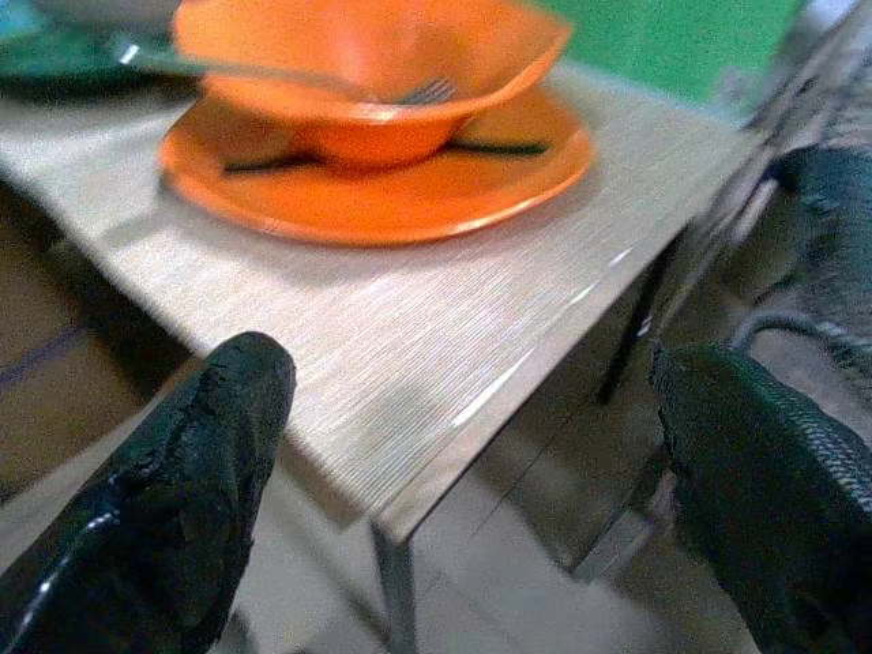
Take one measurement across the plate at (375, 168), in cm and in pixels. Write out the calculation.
True span ≈ 20.8 cm
Edge pixels: (167, 175), (590, 162)
Span in pixels = √((590 - 167)² + (175 - 162)²) = 423 px
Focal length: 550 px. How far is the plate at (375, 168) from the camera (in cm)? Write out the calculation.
Depth = focal length × true span / span in pixels = 550 × 20.8 / 423 = 27.0 cm
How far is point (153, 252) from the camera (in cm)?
25.6
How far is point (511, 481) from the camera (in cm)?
89.9
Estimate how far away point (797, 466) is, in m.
0.064
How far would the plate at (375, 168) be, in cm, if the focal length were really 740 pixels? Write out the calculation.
Depth = focal length × true span / span in pixels = 740 × 20.8 / 423 = 36.4 cm
